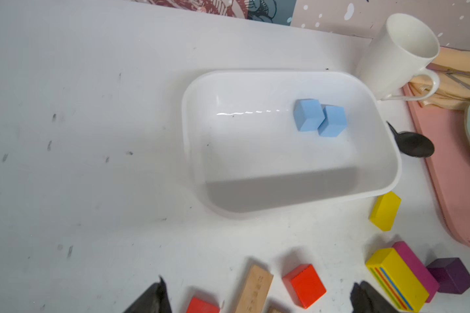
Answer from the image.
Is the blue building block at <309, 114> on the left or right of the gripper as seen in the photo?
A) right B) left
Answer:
A)
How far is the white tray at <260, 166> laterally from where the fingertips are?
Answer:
0.3 cm right
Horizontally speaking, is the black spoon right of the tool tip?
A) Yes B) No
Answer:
A)
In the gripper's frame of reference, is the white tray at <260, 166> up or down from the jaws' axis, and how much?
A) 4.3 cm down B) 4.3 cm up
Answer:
A)
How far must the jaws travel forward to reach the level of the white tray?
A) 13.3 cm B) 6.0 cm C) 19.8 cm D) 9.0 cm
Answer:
C)
